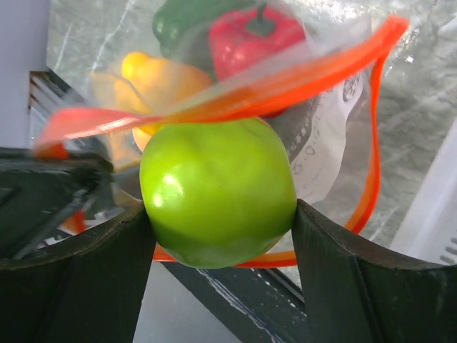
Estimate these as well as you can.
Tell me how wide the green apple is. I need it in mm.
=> 67 millimeters
